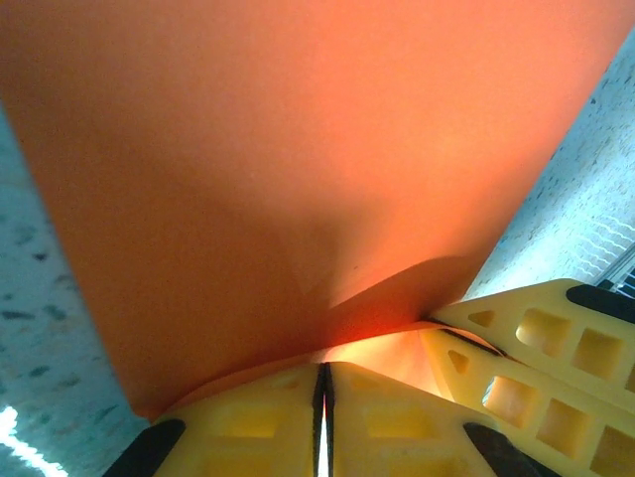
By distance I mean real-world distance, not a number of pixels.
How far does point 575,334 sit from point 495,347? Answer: About 1.9 centimeters.
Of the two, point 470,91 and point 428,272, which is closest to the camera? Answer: Point 470,91.
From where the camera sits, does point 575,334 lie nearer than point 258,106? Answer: No.
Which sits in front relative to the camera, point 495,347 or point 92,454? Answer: Point 92,454.
